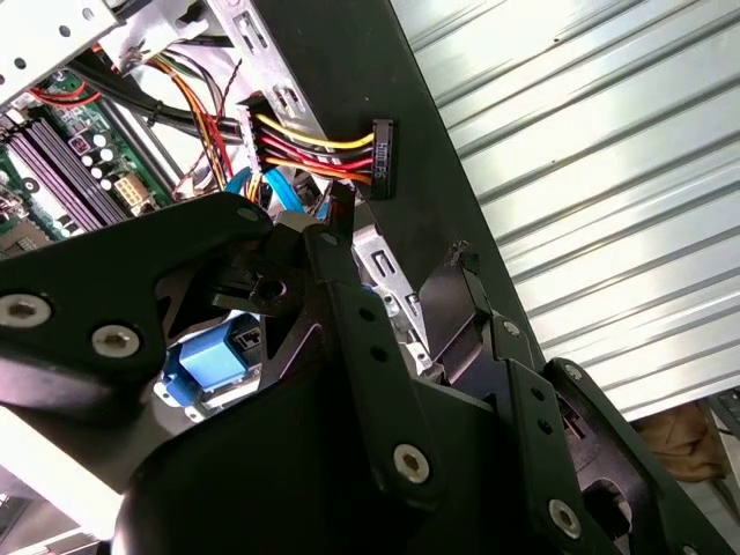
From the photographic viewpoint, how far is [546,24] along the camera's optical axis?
290mm

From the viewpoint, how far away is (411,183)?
161 mm

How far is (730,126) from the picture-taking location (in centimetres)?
32.2

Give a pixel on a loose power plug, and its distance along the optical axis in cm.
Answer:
(382, 150), 13.9 cm

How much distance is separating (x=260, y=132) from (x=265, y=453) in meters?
0.120

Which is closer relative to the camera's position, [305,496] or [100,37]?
[305,496]

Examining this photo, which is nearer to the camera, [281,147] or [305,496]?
[305,496]

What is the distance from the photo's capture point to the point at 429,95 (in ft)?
0.480

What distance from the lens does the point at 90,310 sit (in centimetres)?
6.7

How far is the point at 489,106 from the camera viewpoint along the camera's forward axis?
12.48 inches

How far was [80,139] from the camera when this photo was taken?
30.3 cm

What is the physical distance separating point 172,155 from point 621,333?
0.405 metres

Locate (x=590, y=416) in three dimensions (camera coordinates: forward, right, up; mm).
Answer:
(106, 52, -33)

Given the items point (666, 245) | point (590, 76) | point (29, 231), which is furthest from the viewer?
point (666, 245)

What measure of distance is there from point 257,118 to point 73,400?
115 mm

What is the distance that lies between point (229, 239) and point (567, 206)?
319 millimetres

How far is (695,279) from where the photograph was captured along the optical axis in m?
0.385

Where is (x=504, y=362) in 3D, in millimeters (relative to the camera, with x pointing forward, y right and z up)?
(100, 30, -19)
